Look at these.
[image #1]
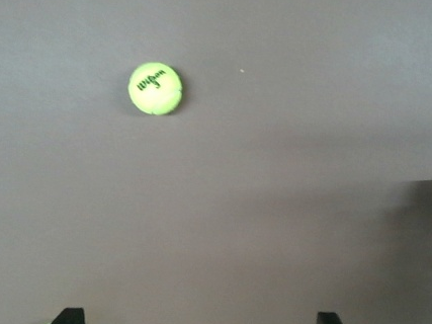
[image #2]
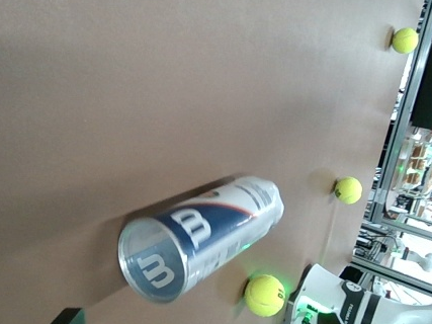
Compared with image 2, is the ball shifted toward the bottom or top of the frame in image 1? top
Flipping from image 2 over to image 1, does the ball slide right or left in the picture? left
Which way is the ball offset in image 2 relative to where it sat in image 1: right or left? right
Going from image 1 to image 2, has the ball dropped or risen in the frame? dropped
